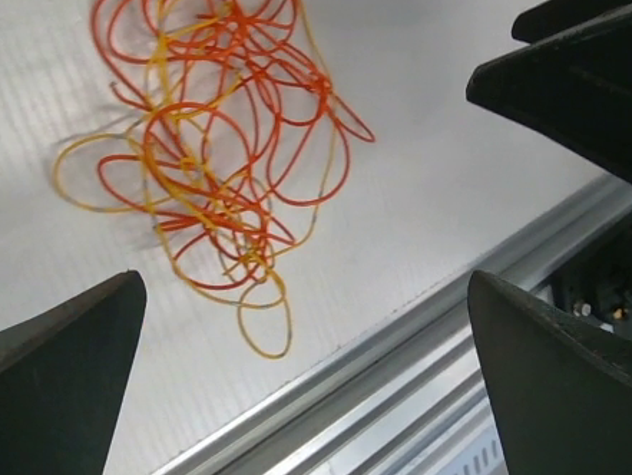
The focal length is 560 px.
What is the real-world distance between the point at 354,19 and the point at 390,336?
18.9 cm

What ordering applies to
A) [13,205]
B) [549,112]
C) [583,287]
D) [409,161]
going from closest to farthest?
1. [549,112]
2. [13,205]
3. [409,161]
4. [583,287]

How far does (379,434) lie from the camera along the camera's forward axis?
0.359 metres

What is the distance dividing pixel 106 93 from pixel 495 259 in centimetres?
28.4

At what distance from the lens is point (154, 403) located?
0.269 meters

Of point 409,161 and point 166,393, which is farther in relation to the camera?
point 409,161

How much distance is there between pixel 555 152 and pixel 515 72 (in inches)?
10.23

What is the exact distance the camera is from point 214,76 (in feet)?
0.850

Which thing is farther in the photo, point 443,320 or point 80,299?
point 443,320

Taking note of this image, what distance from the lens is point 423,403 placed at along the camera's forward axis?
37.9 centimetres

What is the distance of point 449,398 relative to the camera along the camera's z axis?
394 millimetres

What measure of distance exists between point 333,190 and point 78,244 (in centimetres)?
13.5

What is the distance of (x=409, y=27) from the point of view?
1.052 ft

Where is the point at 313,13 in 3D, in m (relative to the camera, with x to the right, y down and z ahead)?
(-0.003, -0.114, 0.284)

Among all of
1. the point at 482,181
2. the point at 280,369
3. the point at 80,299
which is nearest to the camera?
the point at 80,299

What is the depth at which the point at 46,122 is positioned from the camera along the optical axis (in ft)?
0.729

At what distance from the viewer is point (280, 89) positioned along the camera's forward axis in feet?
0.918

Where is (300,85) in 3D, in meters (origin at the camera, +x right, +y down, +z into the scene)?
(-0.010, -0.077, 0.284)

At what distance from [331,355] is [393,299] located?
5.3cm

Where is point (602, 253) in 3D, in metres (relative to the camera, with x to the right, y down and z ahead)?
(0.236, 0.014, 0.466)

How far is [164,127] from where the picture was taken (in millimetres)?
249

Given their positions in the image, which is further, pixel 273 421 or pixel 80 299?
pixel 273 421

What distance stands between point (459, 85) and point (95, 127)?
223 millimetres
